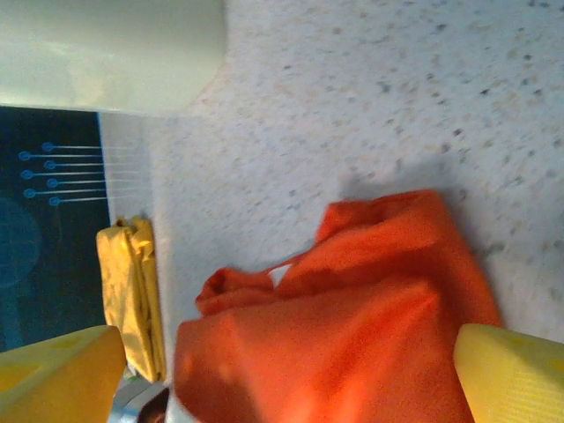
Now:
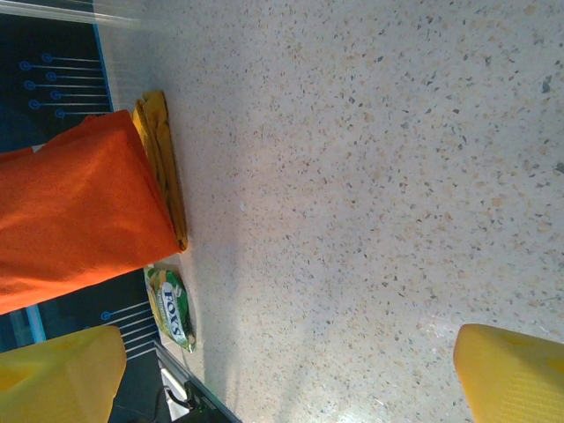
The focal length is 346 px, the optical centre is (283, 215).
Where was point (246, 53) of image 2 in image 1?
[228, 255]
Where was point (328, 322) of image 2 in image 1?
out of view
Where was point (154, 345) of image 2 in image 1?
out of view
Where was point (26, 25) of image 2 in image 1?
[32, 117]
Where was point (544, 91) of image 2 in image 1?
out of view
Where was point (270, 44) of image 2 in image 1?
[252, 267]
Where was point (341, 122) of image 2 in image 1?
hidden
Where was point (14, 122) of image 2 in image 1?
[7, 211]
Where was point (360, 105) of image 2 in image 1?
hidden
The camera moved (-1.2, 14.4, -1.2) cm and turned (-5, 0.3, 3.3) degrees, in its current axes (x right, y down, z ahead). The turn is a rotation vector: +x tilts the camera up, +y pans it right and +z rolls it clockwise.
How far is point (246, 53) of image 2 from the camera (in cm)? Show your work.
Match in image 1: (228, 255)
Lens distortion: small
With the camera's turn undone = (228, 255) rotated by (5, -0.3, -3.3) degrees = (228, 228)
Parallax in y = 228 - 53 = 175 px
Pixels from centre = 228 - 215 = 13 px
Depth = (focal length * move down - pixels from centre * move ahead) / parallax = (346 * 14.4 - 13 * (-1.2)) / 175 = (4982.4 - (-15.6)) / 175 = 4998 / 175 = 28.6 cm
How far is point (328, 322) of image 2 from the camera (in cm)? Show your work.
Match in image 1: out of view, so can't triangulate
Depth by eye: about 26.3 cm
